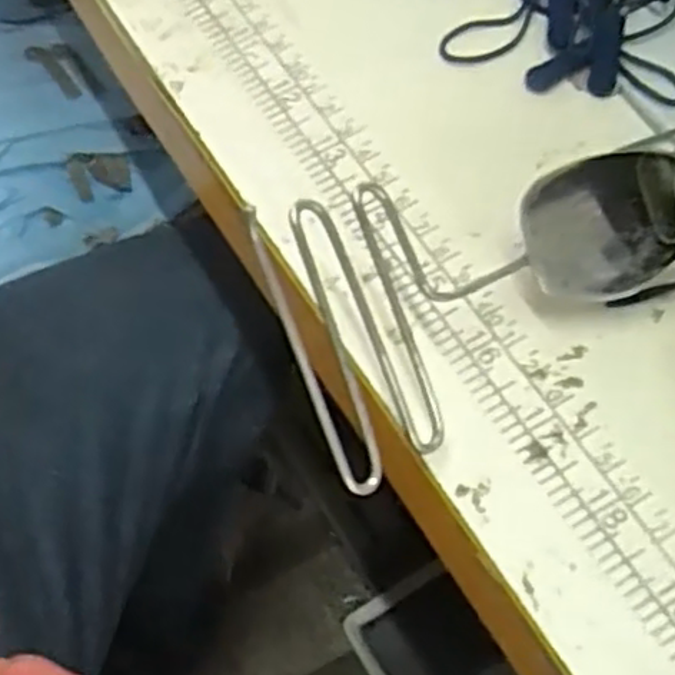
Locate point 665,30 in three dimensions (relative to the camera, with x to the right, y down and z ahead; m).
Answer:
(0.102, -0.098, 0.296)

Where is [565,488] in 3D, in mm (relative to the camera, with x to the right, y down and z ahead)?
(57, 39, 235)

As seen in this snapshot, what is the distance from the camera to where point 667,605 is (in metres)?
0.225

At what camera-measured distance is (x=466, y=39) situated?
293 millimetres

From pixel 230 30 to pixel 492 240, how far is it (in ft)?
0.374

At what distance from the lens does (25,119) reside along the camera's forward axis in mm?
539

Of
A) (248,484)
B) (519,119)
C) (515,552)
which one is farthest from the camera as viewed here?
(248,484)

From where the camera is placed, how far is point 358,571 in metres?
0.911

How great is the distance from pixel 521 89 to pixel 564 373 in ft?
0.319

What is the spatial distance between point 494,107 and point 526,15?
0.039 meters

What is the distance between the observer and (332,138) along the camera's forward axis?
0.906 feet

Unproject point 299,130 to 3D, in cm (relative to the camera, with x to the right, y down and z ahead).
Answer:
(-1.3, -6.6, 27.7)

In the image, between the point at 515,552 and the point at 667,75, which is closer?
the point at 515,552

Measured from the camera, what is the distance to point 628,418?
24.4 cm

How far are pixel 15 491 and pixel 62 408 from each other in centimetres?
5.0

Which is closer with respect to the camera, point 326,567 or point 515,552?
point 515,552

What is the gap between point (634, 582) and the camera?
0.226 m

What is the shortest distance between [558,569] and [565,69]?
158 millimetres

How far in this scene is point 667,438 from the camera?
0.243 meters

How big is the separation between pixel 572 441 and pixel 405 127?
108 millimetres

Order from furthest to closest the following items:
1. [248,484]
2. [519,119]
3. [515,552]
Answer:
[248,484] → [519,119] → [515,552]

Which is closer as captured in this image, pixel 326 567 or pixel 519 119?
pixel 519 119

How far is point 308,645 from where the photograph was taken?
88.0 cm
